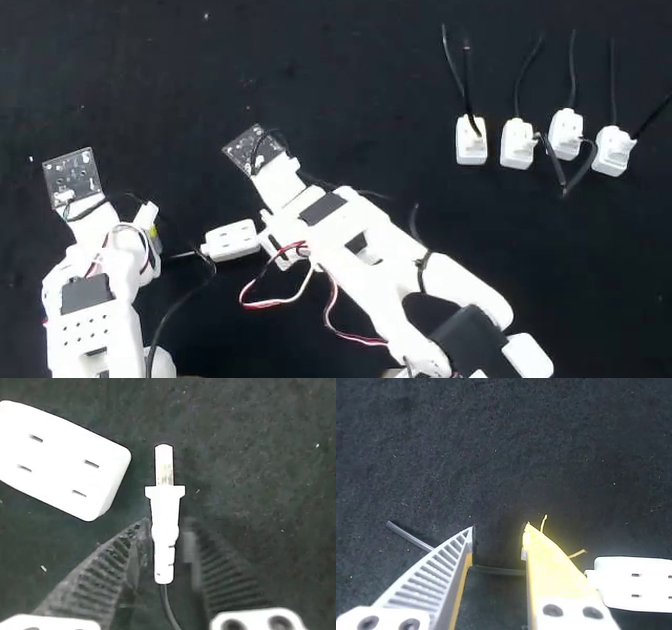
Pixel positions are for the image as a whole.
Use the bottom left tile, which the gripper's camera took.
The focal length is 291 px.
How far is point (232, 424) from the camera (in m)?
0.122
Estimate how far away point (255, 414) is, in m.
0.121
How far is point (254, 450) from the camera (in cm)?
12.3
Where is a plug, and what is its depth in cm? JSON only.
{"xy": [162, 527], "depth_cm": 11.4}
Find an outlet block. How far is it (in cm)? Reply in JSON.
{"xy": [54, 459], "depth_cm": 10.6}
